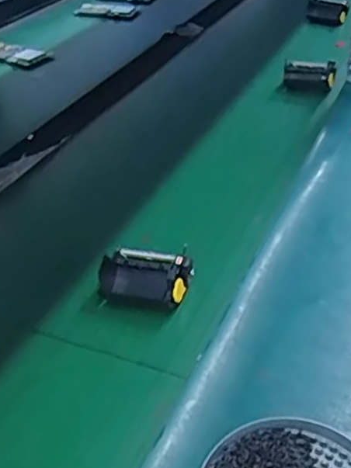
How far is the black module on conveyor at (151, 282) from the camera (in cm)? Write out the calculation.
Endpoints: (97, 272), (190, 285)
Actual span ≈ 8.0 cm
Span in pixels = √((190 - 97)² + (285 - 272)²) = 94 px
Focal length ≈ 610 px
Depth = focal length · actual span / span in pixels = 610 · 8.0 / 94 = 51.9 cm
